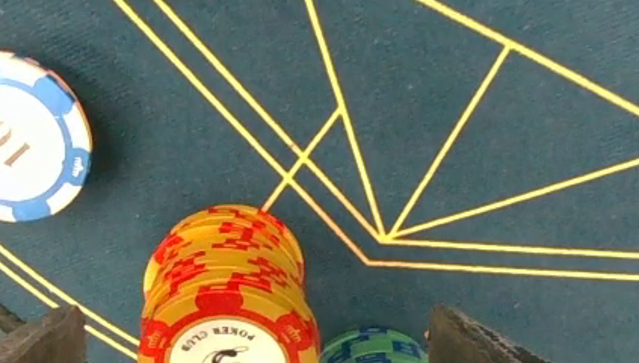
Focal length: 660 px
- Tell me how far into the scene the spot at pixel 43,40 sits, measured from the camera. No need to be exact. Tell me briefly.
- 16 cm.
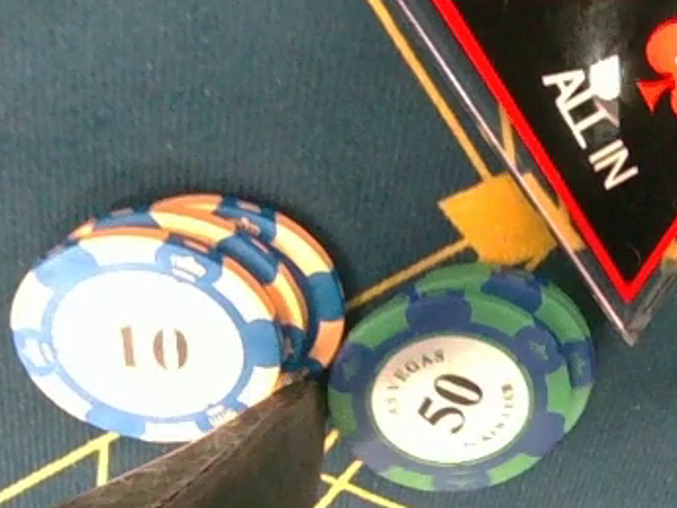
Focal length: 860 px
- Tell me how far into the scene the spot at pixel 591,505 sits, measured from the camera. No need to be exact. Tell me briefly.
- 16 cm.
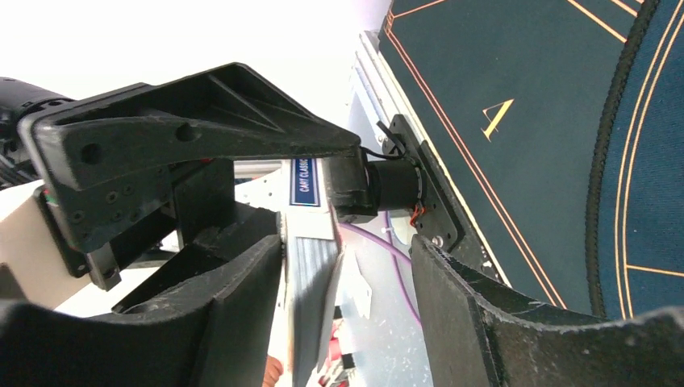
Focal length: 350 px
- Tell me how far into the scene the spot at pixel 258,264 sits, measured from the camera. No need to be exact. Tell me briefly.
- 11 cm.
